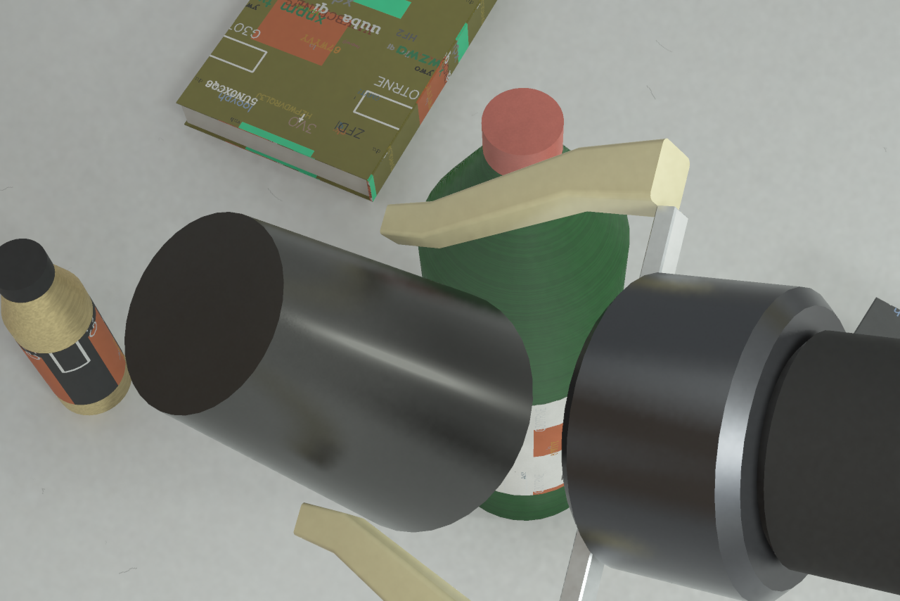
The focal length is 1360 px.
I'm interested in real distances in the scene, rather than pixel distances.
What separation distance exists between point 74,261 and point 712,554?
61.9 centimetres

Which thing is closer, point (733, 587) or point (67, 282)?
point (733, 587)

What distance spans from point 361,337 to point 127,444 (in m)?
0.444

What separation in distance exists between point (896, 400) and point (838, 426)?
0.013 metres

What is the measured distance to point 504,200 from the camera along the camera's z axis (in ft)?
1.259

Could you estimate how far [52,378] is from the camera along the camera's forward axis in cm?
75.0

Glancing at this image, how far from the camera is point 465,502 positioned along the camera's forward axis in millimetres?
425

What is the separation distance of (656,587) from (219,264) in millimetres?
429

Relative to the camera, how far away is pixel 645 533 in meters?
0.310

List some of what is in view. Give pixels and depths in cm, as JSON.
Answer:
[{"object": "cup", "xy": [332, 369], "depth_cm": 36.7}]

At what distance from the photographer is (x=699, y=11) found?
35.84 inches

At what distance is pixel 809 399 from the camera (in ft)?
0.965

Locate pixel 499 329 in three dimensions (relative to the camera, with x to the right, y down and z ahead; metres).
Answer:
(0.016, 0.009, 0.432)

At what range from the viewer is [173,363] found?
0.368m

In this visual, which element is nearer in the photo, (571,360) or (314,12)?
(571,360)

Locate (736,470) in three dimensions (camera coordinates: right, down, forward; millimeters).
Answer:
(62, 37, 293)

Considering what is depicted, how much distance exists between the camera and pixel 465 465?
1.358 ft

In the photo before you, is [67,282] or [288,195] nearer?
[67,282]
